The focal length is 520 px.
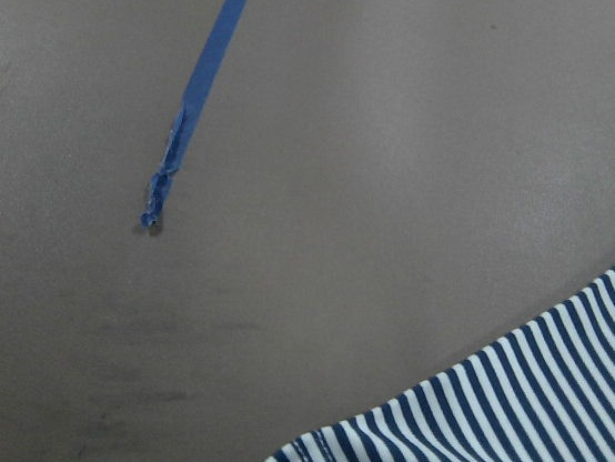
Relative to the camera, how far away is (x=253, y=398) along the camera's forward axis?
167 mm

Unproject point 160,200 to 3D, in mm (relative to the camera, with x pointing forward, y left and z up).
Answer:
(196, 55, 12)

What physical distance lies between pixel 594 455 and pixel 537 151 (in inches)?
4.59

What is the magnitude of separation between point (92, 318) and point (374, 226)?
104 mm

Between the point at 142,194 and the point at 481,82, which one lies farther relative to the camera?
the point at 481,82

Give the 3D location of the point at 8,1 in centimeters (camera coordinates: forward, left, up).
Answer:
(23.8, 13.7, 10.5)

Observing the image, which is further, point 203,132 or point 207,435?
point 203,132

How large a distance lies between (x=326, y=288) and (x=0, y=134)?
0.468 feet

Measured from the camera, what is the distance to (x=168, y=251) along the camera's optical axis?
0.187 metres

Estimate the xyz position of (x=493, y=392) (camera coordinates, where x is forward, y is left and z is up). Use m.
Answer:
(0.169, -0.061, -0.053)

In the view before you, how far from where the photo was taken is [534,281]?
0.616 ft

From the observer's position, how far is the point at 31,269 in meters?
0.183

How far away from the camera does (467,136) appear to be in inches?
8.45

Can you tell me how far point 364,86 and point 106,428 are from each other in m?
0.164

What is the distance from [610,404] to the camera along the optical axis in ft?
0.554

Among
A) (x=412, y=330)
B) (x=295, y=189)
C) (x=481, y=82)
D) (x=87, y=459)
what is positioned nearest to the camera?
(x=87, y=459)

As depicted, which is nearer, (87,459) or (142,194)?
(87,459)

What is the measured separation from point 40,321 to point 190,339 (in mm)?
50

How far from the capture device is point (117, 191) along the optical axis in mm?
197

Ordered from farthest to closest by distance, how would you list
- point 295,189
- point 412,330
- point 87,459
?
point 295,189 → point 412,330 → point 87,459

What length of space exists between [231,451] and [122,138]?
0.126 meters

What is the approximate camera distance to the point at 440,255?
0.191 m

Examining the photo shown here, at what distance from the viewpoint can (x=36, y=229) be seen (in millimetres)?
189
